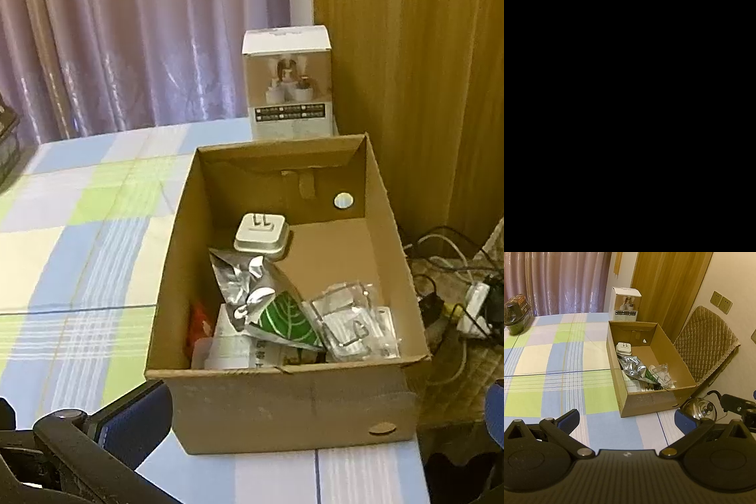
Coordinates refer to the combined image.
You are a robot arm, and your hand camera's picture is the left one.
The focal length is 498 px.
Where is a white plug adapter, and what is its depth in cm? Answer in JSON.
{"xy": [261, 234], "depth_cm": 61.9}
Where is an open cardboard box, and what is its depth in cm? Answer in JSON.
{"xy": [287, 413], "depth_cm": 38.6}
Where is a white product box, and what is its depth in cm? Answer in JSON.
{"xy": [289, 85], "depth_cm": 72.4}
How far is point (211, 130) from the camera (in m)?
0.89
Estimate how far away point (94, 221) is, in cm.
70.3
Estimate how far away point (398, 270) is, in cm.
45.7
